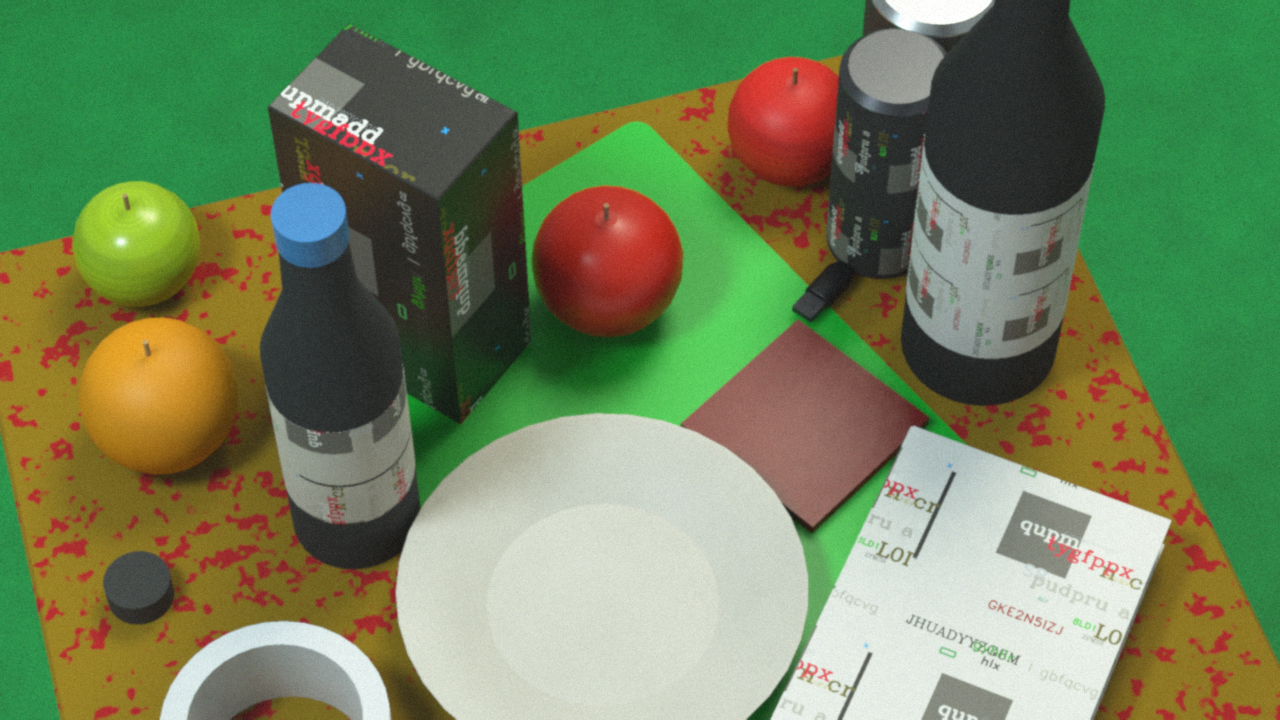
range the plate at 602,578 to the can at 879,149 = 0.24 metres
measured depth of the bottle at 336,391 = 1.23 metres
depth reading for the can at 879,149 = 1.35 metres
camera proximity the tile at 808,423 vs point 3,487 = the tile at 808,423
the tile at 808,423 / the bottle at 336,391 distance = 0.26 metres
the plate at 602,578 range from camera = 1.34 metres
dist point 3,487 to point 1248,346 = 1.08 metres
depth reading for point 505,673 = 1.31 metres
